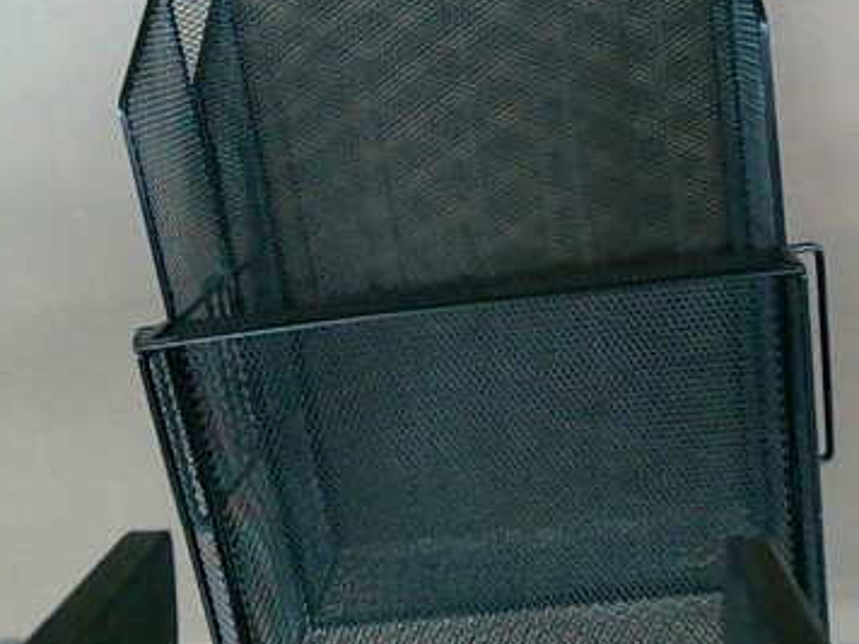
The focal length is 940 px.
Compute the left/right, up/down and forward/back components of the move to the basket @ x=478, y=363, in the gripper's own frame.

left 0.3 in, down 2.1 in, forward 12.9 in

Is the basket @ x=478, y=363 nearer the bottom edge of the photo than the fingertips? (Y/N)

N

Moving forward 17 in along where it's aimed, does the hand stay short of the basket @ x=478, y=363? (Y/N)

N

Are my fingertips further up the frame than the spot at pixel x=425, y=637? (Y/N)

Y

